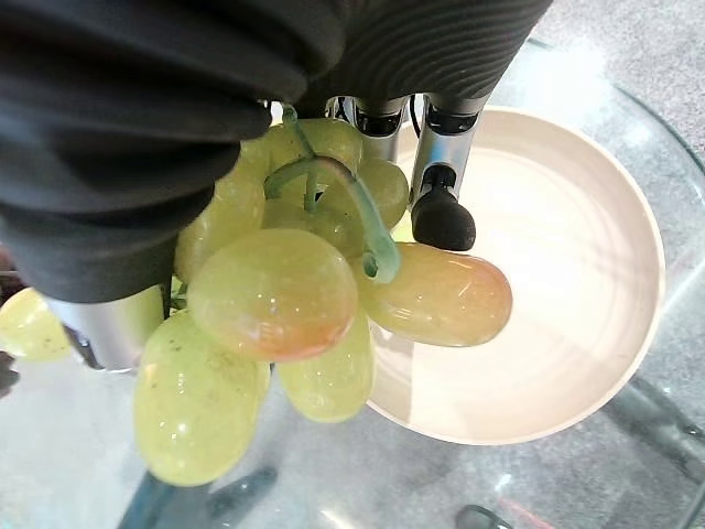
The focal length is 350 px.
* **true distance point <483, 163> to point <187, 205>:** 0.22 metres
* **point <187, 205> vs point <451, 464> nearer:** Point <187, 205>
* **point <483, 163> observed depth:** 0.24 metres
